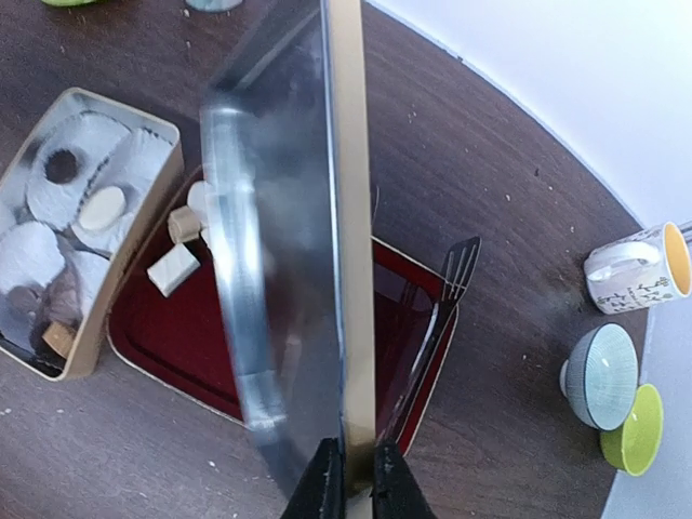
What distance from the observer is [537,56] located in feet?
1.269

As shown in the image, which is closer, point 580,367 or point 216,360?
point 216,360

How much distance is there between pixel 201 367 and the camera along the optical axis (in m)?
0.237

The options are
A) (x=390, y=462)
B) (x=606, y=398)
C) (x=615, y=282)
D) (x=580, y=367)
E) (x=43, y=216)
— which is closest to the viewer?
(x=390, y=462)

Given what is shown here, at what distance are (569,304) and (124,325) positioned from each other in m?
0.438

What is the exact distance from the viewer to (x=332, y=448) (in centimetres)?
8.5

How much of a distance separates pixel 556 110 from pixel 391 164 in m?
0.298

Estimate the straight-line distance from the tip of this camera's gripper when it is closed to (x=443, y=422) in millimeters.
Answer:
225

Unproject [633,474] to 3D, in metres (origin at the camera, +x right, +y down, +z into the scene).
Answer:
(0.325, 0.250, 0.284)

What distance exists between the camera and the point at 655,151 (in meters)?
0.394

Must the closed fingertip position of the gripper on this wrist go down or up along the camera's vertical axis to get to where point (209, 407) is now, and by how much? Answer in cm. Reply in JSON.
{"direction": "down", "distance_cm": 4.4}

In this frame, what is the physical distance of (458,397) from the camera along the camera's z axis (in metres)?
0.296

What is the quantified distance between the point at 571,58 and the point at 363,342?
19.18 inches

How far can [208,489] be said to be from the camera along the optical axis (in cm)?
21.4

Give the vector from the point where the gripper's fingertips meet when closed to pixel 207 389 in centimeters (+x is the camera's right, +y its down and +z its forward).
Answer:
(-10.4, 3.9, 14.2)

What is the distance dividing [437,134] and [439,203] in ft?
0.274

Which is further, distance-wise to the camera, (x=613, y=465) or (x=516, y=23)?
(x=516, y=23)

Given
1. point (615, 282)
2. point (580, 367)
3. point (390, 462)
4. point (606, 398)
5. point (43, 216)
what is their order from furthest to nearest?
point (615, 282)
point (606, 398)
point (580, 367)
point (43, 216)
point (390, 462)

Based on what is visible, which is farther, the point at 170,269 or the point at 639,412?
the point at 639,412

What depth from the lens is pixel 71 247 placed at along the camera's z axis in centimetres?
21.8

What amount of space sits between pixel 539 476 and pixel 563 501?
0.216ft

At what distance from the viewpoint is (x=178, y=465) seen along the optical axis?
0.213m

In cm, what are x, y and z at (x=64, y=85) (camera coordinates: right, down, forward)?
(-27.5, -16.4, 24.9)

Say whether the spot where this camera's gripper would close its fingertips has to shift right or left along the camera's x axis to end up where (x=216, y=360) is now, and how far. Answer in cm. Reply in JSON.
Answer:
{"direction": "left", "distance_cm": 9.7}

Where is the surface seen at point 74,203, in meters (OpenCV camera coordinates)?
(-0.211, -0.040, 0.222)

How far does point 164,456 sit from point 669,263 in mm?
512

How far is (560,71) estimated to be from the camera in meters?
0.388
